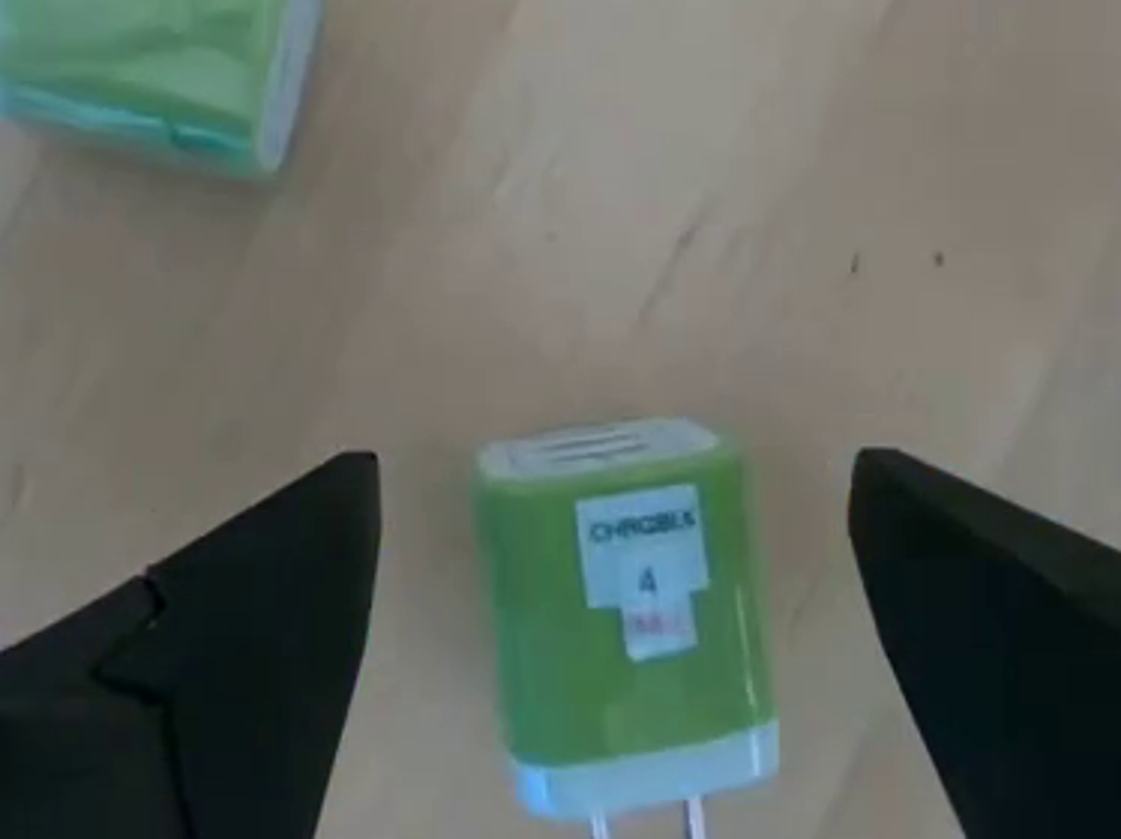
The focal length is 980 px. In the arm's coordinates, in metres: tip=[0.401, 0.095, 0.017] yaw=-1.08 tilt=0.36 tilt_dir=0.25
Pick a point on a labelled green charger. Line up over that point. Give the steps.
Labelled green charger: pixel (624, 618)
Going straight down, the gripper lands at: (628, 490)
Error right in the picture: about -0.001 m
Error up in the picture: about -0.014 m
Picture right, in the arm's axes = (cos(yaw), sin(yaw)) = (cos(-1.08), sin(-1.08)) = (0.471, -0.882)
Picture up, in the arm's axes = (-sin(yaw), cos(yaw)) = (0.882, 0.471)
Move = error right * picture right + error up * picture up = -0.001 * (0.471, -0.882) + (-0.014) * (0.882, 0.471) = (-0.013, -0.006) m
Goal = tip + move = (0.401, 0.095) + (-0.013, -0.006) = (0.388, 0.089) m
Length of the move = sqrt((-0.013)^2 + (-0.006)^2) = 0.014 m
Already lined up (within 0.02 m)? 0.014 < 0.02, so yes
